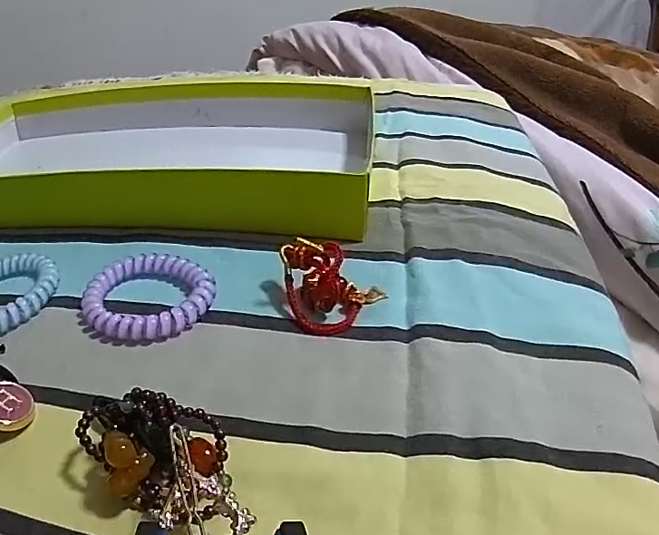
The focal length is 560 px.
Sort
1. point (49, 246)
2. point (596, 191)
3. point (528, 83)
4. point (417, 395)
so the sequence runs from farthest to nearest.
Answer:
point (528, 83)
point (596, 191)
point (49, 246)
point (417, 395)

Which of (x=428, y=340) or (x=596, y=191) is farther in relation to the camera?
(x=596, y=191)

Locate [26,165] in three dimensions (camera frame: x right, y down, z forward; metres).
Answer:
(-0.204, -0.081, 0.346)

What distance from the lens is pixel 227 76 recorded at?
1.651 ft

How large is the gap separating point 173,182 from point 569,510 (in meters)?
0.209

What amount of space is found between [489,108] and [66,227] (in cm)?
34.6

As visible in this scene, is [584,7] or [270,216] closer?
[270,216]

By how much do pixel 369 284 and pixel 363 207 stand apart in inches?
1.53

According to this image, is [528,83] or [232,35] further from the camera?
[232,35]

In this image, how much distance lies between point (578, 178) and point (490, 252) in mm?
259

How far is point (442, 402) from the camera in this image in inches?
7.07

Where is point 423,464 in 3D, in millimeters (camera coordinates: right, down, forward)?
(30, 57, 158)

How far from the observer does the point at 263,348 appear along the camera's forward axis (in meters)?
0.199

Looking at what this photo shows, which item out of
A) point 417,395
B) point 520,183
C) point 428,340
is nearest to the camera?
point 417,395

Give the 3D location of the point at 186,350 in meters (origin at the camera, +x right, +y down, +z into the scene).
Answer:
(-0.052, 0.030, 0.196)

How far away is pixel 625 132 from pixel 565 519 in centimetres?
59.8

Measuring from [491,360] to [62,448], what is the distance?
15.2cm

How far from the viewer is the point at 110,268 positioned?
0.225 meters

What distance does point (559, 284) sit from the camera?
0.789 feet

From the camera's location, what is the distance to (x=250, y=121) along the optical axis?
0.384 m

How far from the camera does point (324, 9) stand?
1.448 metres

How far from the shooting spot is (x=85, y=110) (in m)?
0.387

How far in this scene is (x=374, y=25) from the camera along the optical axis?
750mm
